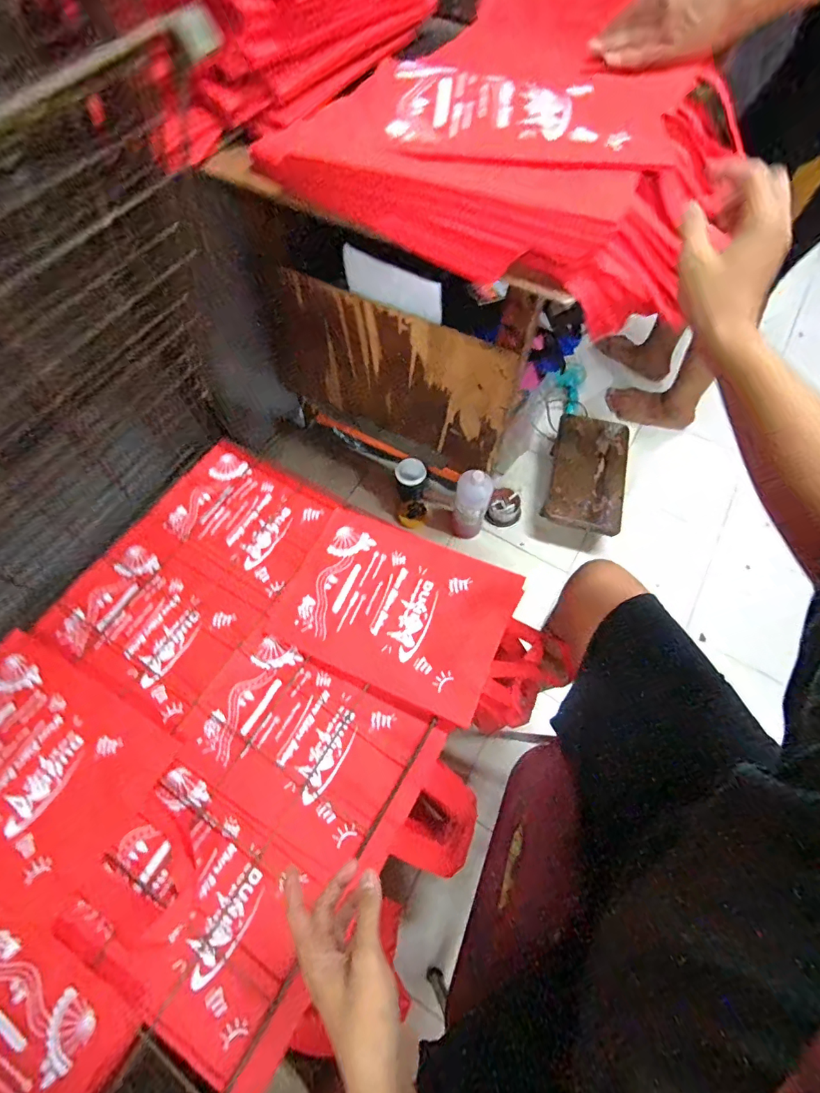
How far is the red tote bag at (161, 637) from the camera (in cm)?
77.5
